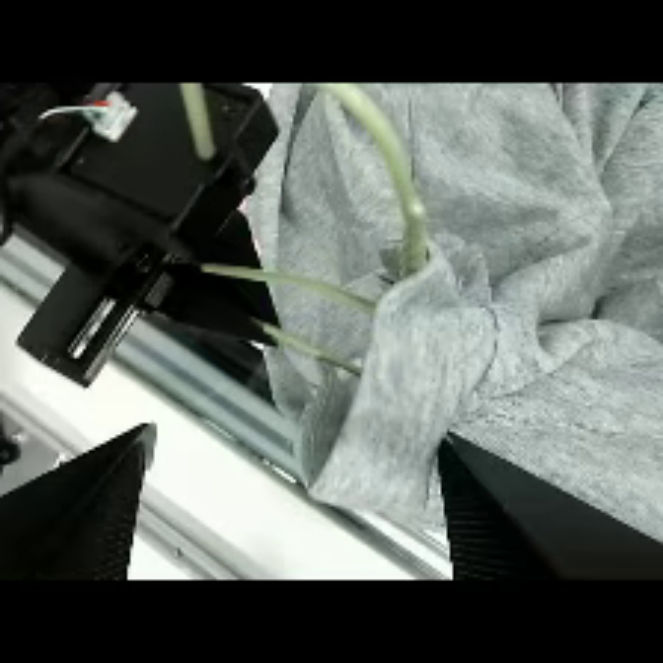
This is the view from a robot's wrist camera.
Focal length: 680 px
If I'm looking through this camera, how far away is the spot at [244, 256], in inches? 11.4 inches
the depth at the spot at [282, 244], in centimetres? 46.1 centimetres
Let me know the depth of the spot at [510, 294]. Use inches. 13.9 inches
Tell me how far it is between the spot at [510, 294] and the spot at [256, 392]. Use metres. 0.211 metres
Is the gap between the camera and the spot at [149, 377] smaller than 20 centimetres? no
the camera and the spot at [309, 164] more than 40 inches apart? no
